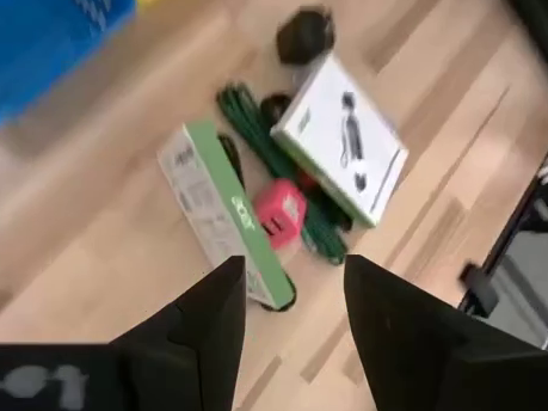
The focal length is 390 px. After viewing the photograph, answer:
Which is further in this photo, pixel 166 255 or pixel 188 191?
pixel 166 255

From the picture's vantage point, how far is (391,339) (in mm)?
77

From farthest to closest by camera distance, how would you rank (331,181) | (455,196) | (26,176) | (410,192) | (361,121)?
1. (455,196)
2. (410,192)
3. (361,121)
4. (331,181)
5. (26,176)

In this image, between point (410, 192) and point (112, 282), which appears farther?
point (410, 192)

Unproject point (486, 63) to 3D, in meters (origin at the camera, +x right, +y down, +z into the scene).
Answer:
(0.242, -0.161, 0.443)

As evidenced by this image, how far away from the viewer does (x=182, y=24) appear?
0.967 feet

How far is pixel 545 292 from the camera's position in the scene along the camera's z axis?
1884 mm

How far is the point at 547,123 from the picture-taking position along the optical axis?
49.0 centimetres

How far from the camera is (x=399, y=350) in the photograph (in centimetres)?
7.3

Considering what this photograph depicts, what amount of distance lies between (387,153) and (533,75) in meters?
0.288

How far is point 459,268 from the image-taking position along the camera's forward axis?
415 mm

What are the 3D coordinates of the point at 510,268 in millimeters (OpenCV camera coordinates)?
(1077, 286, 1777)

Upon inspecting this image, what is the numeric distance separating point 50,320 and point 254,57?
0.817 feet

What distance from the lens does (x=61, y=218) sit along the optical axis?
0.842 feet

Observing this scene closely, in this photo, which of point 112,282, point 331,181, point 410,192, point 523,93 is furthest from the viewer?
point 523,93

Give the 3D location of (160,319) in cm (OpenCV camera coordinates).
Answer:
(-2.0, 2.0, 6.8)

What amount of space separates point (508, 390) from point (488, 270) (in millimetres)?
445

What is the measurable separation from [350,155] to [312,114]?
47mm

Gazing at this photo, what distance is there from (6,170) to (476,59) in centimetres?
46.6

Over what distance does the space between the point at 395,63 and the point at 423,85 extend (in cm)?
3.9

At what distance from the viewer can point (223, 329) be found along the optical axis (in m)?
0.074

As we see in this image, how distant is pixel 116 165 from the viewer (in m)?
0.272

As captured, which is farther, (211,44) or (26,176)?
(211,44)
